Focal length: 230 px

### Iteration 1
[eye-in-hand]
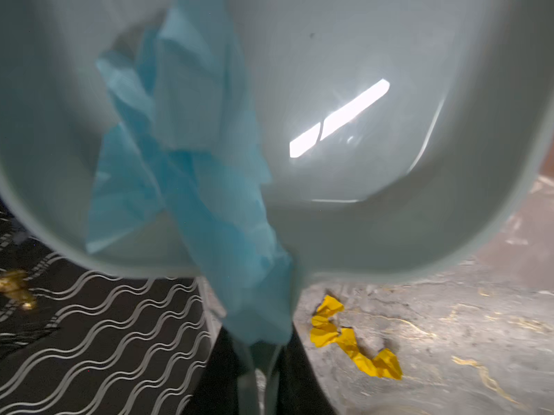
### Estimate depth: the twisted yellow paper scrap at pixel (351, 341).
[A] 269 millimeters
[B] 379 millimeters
[B] 379 millimeters

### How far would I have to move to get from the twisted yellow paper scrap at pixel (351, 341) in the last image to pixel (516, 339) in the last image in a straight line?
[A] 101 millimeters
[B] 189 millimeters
[B] 189 millimeters


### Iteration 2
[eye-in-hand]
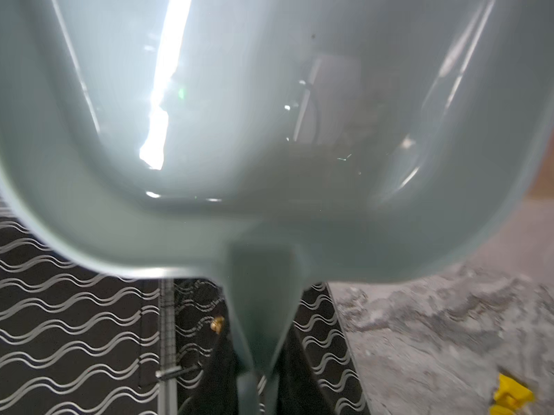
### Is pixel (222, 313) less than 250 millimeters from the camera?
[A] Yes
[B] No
[B] No


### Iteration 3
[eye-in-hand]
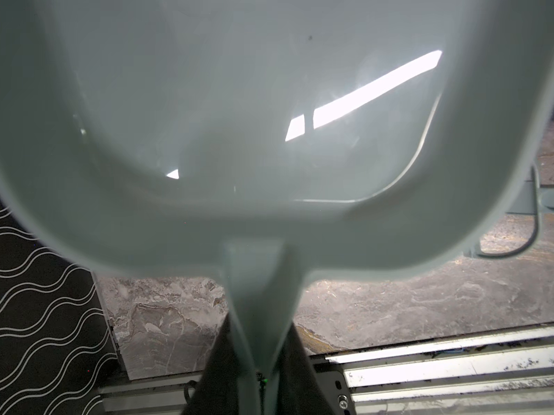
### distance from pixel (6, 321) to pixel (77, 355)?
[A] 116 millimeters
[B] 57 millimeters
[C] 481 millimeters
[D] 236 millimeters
[A] 116 millimeters

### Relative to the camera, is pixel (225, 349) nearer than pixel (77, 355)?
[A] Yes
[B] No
[A] Yes


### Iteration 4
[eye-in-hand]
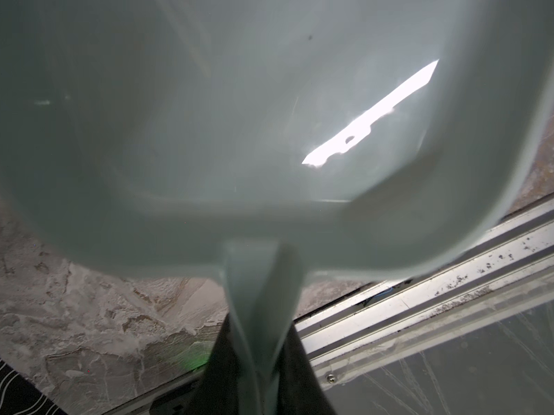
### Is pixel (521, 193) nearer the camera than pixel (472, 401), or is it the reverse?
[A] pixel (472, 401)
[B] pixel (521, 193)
[B] pixel (521, 193)

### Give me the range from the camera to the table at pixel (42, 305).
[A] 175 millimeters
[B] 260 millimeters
[B] 260 millimeters

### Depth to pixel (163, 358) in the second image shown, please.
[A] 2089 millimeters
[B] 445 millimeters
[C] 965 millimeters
[B] 445 millimeters


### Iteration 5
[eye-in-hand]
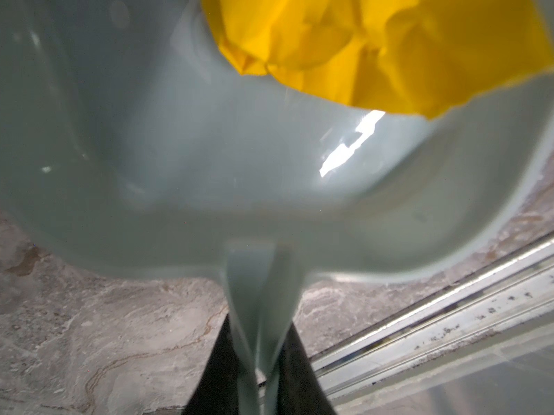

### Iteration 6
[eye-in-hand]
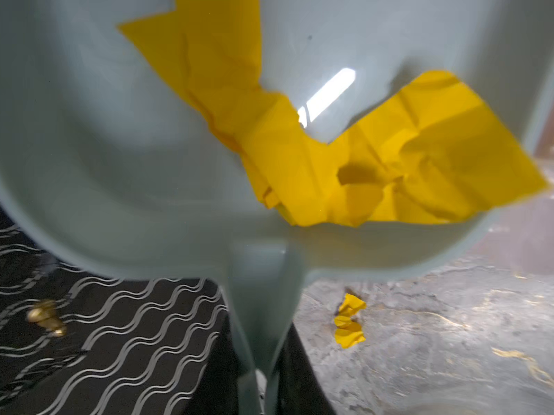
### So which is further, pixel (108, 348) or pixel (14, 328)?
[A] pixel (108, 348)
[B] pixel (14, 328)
[A] pixel (108, 348)

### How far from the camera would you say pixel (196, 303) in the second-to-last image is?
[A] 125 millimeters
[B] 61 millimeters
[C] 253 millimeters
[A] 125 millimeters

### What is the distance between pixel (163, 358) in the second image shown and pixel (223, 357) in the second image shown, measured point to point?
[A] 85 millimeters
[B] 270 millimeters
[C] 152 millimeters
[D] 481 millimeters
[D] 481 millimeters

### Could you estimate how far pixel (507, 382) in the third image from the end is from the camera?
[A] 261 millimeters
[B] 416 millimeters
[A] 261 millimeters

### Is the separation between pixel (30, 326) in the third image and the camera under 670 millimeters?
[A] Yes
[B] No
[A] Yes

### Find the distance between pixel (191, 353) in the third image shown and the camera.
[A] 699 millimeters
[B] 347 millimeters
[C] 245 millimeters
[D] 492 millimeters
[B] 347 millimeters

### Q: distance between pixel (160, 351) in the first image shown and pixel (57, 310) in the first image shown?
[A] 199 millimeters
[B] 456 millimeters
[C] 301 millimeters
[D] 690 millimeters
[A] 199 millimeters

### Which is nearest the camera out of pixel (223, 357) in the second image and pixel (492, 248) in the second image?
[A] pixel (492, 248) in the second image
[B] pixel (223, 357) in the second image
[B] pixel (223, 357) in the second image

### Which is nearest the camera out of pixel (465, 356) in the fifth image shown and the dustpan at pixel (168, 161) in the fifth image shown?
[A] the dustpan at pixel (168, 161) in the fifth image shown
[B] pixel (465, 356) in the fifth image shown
[A] the dustpan at pixel (168, 161) in the fifth image shown

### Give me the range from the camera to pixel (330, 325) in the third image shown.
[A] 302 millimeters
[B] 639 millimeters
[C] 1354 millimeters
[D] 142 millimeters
[A] 302 millimeters

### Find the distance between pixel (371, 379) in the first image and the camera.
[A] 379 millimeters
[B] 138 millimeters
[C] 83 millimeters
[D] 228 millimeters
[A] 379 millimeters

